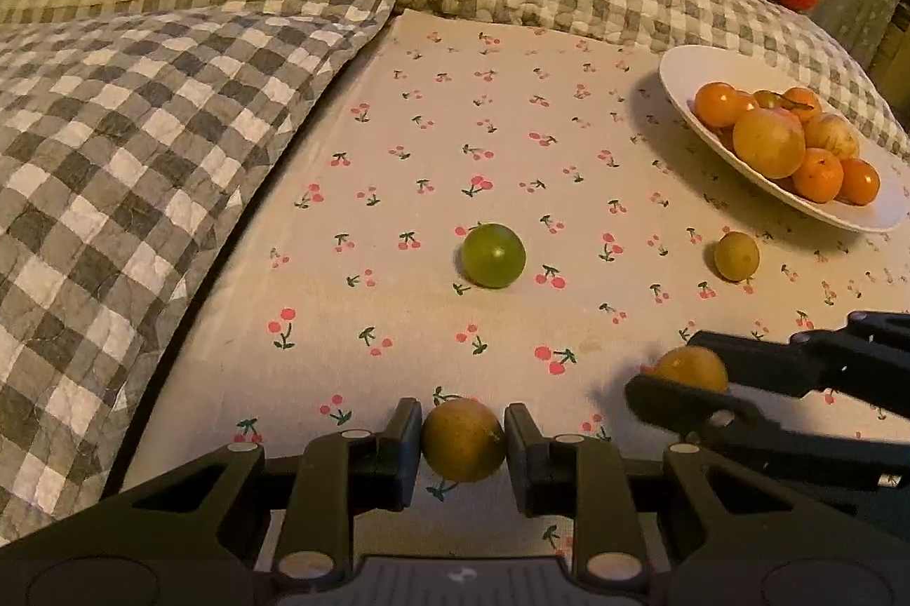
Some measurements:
Suppose a person claims the rounder yellow fruit at (463, 438) is closer to the lens than the green fruit at (494, 258). Is that person right or wrong?
Answer: right
Suppose the small dull yellow fruit at (693, 365) leans over sideways onto the rounder yellow fruit at (463, 438). Which side of the small dull yellow fruit at (693, 365) should be propped, right or left, camera's view?
Answer: left
Which way would a fan aimed from the small dull yellow fruit at (693, 365) at the rounder yellow fruit at (463, 438) push the air, right or left as seen by the camera?
Answer: left
Want the white plate at (689, 68) closer to the image centre? Push it from which side, left or right?
Answer: right
